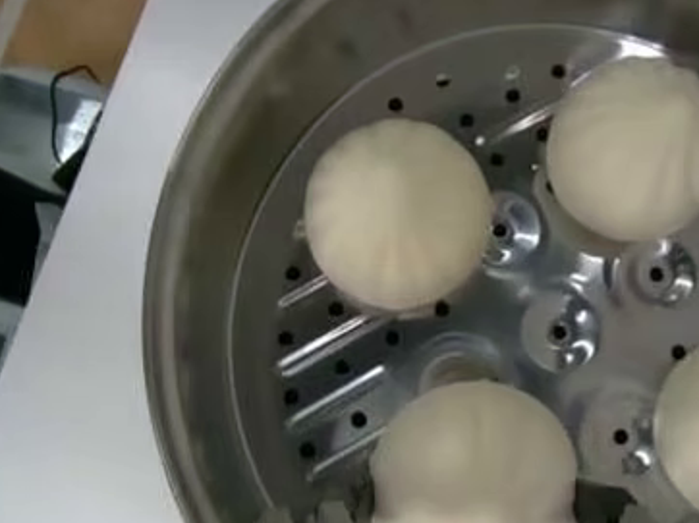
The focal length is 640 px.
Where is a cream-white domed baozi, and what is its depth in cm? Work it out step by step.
Location: (400, 197)
Edges: (330, 148), (463, 280)
Span in pixels = sqrt((463 - 330)**2 + (280 - 148)**2) = 187 px
Actual span ~ 7.1 cm
Distance = focal length * actual span / span in pixels = 640 * 7.1 / 187 = 24.3 cm
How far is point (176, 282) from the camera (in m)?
0.206
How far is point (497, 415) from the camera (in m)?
0.234
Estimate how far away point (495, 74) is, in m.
0.288
